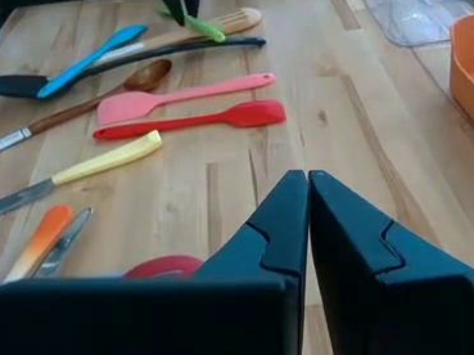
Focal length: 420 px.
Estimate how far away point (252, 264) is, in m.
0.061
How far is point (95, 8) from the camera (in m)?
0.682
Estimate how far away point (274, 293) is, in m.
0.035
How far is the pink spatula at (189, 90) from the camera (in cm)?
48.8
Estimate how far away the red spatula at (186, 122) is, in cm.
45.5
